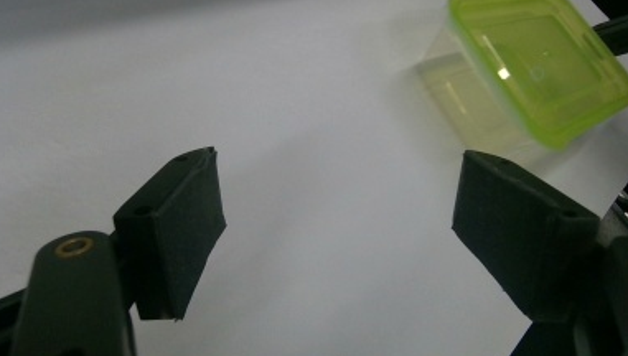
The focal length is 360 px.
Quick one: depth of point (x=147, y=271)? 3.0in
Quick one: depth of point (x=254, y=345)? 5.6in
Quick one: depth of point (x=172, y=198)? 3.1in
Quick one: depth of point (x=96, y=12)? 7.0in
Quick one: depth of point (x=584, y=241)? 2.9in
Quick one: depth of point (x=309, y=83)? 8.4in
